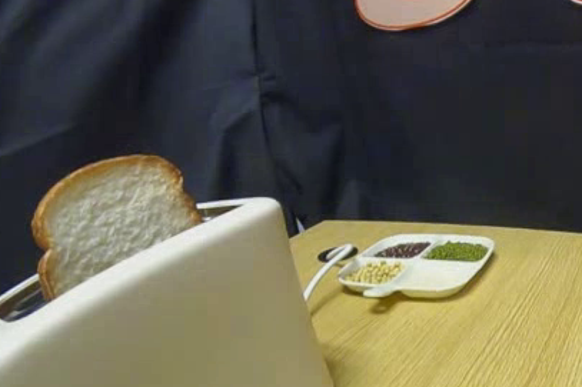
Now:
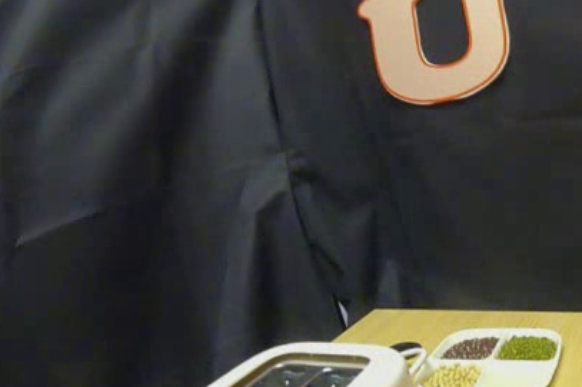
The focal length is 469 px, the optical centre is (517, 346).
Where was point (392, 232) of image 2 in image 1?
[353, 154]
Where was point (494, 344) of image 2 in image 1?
[425, 247]
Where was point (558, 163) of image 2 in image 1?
[519, 87]
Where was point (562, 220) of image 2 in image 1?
[519, 144]
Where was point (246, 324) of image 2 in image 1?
hidden
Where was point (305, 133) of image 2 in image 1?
[280, 58]
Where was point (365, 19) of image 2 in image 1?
out of view
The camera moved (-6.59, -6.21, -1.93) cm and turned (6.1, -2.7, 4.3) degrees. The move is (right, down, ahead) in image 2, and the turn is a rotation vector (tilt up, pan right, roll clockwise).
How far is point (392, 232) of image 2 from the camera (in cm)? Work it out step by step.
Same point in image 1: (353, 154)
Lens distortion: too large to triangulate
Estimated depth ≈ 95.1 cm
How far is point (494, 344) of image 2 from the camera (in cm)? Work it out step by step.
Same point in image 1: (425, 247)
Lens distortion: too large to triangulate
Estimated depth ≈ 59.4 cm
